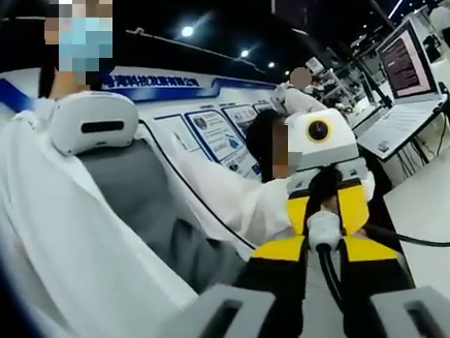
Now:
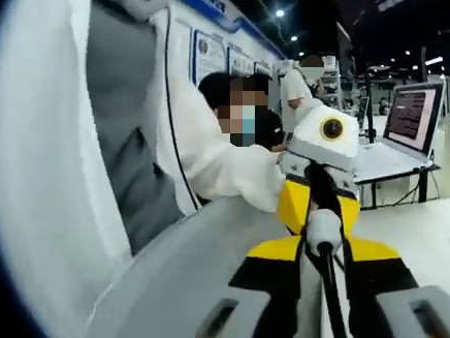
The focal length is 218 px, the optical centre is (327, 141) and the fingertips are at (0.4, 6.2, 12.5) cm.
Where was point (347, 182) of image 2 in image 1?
[355, 169]
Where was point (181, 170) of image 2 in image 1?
[231, 232]
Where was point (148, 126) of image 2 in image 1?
[185, 214]
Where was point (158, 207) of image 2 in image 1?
[226, 269]
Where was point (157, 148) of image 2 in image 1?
[203, 226]
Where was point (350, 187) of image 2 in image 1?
[358, 173]
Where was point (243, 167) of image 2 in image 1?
[277, 202]
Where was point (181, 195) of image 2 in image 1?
[242, 250]
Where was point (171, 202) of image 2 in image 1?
[236, 259]
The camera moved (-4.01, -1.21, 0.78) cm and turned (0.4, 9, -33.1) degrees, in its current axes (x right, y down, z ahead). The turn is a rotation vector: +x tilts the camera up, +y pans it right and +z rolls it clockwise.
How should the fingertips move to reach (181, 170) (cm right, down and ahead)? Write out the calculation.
Match in image 1: (231, 232)
Lens distortion: too large to triangulate
Estimated depth ≈ 25.0 cm
Right of the camera ≈ -20.3 cm
Down from the camera ≈ 4.0 cm
Offset = (right, down, depth) − fingertips = (-20.3, 4.0, 25.0) − (0.4, 6.2, 12.5) = (-20.7, -2.2, 12.5) cm
Is that point where the fingertips would close? no
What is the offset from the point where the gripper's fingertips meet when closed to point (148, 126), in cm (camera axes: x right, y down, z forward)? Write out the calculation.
Match in image 1: (185, 214)
Lens distortion: too large to triangulate
Estimated depth ≈ 21.4 cm
Right of the camera ≈ -23.7 cm
Down from the camera ≈ -1.9 cm
Offset = (right, down, depth) − fingertips = (-23.7, -1.9, 21.4) − (0.4, 6.2, 12.5) = (-24.1, -8.1, 8.9) cm
Is that point where the fingertips would close? no
